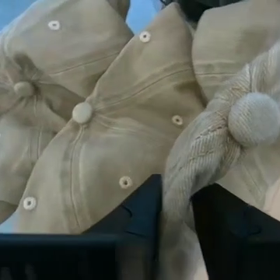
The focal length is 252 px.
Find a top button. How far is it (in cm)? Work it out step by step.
Location: (254, 117)
Edge pixels: (249, 93), (259, 144)
Size in pixels = √((259 − 249)² + (144 − 93)²) = 52 px
True size ≈ 1.9 cm
Depth = focal length × true size ÷ size in pixels = 252 × 1.9 ÷ 52 = 9.2 cm
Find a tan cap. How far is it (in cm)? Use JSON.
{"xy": [105, 133], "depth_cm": 18.2}
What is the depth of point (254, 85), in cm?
9.7
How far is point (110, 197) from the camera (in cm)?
16.3
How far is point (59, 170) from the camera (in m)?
0.168
